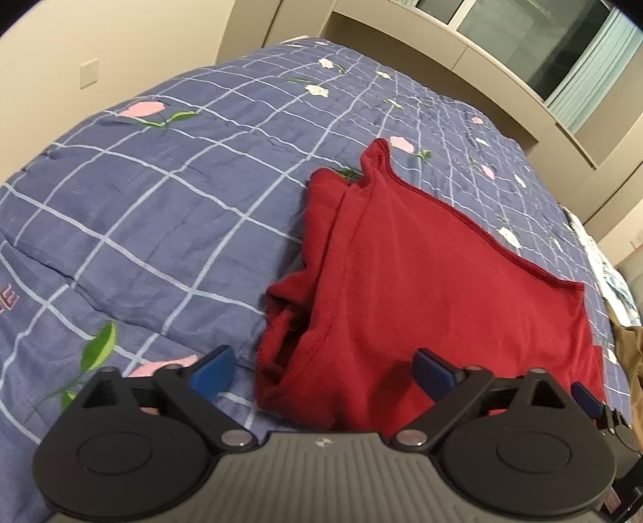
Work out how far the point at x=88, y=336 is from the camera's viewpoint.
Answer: 0.116 m
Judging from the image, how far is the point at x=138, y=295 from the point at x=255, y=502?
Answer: 0.137 m
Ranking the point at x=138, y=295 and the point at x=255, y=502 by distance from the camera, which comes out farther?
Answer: the point at x=138, y=295
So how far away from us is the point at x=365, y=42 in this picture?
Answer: 1.238 m
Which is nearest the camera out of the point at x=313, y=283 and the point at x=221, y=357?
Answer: the point at x=221, y=357
